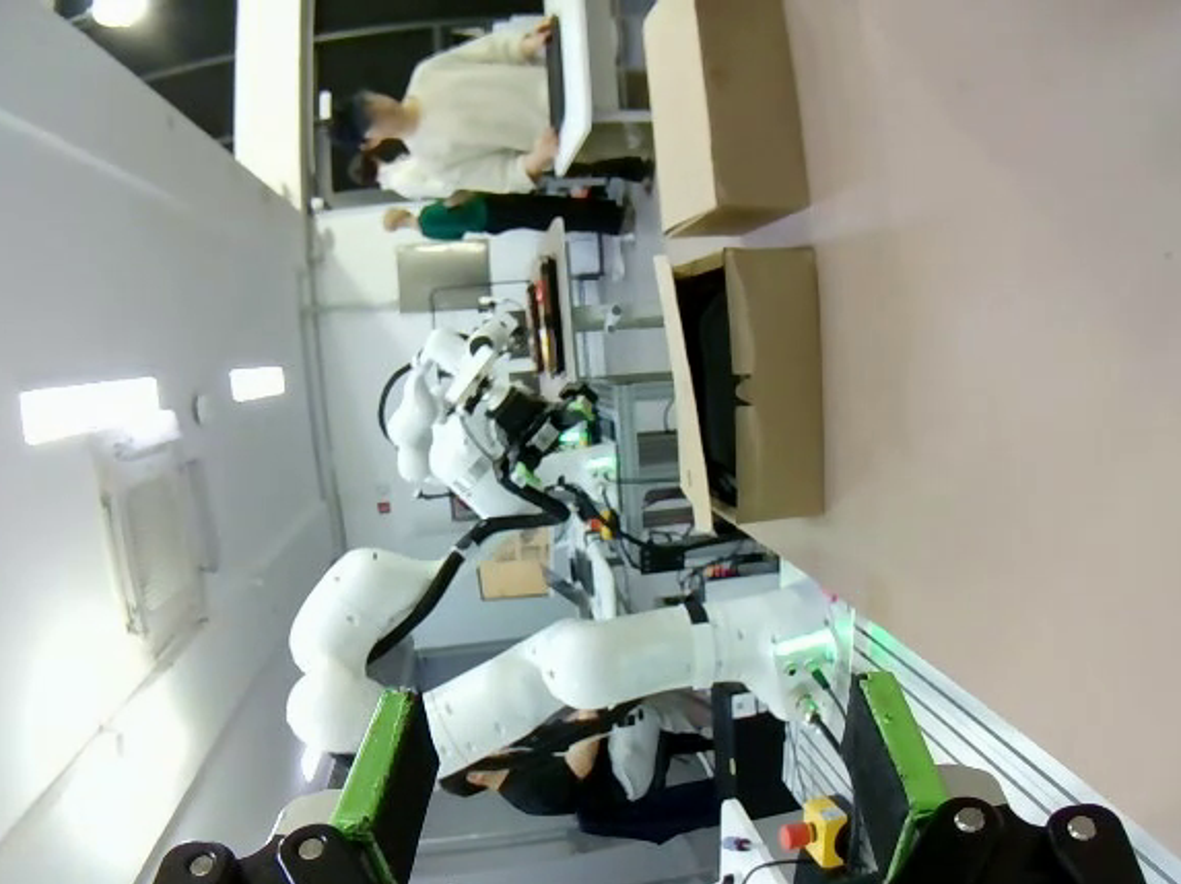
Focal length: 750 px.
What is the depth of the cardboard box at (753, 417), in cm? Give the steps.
Real size ~ 23.9 cm
Edge pixels: (733, 247), (765, 520)
Size in pixels = sqrt((765 - 733)**2 + (520 - 247)**2) = 275 px
Depth = focal length * real size / size in pixels = 750 * 23.9 / 275 = 65.2 cm
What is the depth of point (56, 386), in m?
2.04
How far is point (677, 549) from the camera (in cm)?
251.2
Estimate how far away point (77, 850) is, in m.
1.73
